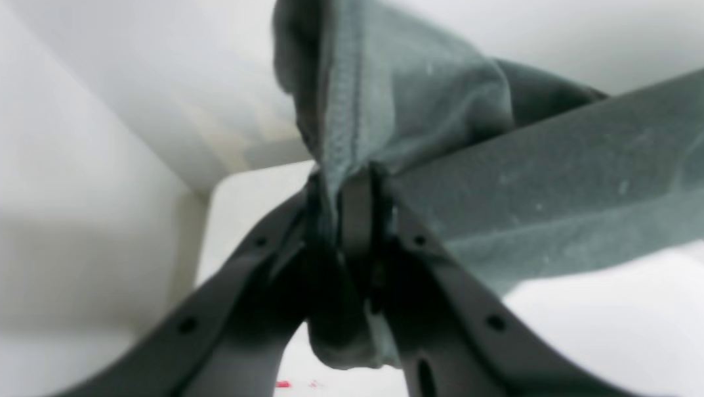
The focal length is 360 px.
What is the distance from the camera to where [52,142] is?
1.651 ft

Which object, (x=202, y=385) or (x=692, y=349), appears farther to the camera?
(x=692, y=349)

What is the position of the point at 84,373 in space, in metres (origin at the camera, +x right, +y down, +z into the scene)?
(-0.398, 0.259, 0.511)

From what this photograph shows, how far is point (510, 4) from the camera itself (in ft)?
1.539

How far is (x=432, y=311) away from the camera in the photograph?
0.246 feet

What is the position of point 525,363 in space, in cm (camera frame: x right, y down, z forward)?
(2.7, 2.5, 5.4)

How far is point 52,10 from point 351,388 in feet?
2.073

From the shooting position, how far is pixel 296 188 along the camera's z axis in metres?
0.706

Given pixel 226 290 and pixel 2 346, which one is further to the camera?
pixel 2 346

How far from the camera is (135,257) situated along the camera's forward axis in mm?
610

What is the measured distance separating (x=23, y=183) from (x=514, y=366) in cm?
61.9

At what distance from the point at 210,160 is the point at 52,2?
33.8 cm

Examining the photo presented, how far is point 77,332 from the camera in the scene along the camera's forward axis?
1.660ft

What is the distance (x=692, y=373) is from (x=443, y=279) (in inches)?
19.42

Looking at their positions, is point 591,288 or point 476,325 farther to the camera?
point 591,288

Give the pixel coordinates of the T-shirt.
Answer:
[575, 183]

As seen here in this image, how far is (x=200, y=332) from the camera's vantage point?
0.200 feet

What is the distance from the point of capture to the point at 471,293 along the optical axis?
72 millimetres
